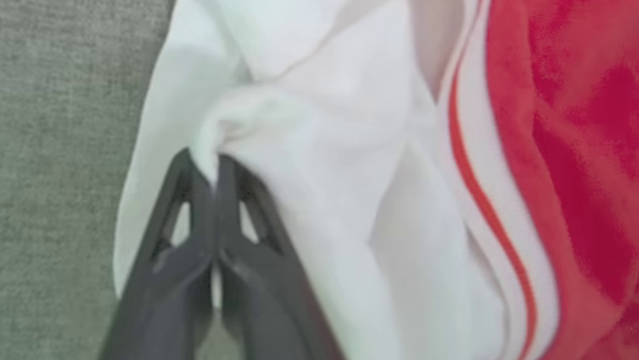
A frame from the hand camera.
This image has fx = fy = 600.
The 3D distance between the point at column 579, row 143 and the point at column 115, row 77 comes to 5 inches.
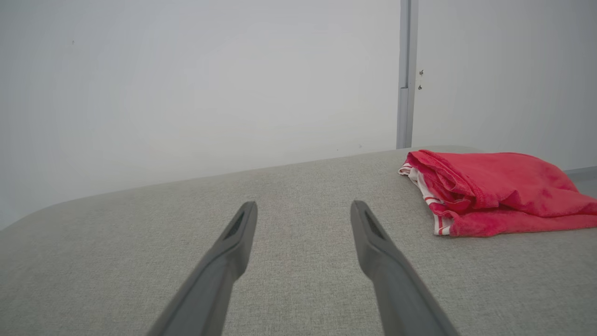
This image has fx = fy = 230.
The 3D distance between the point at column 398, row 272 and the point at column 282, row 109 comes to 23 inches.
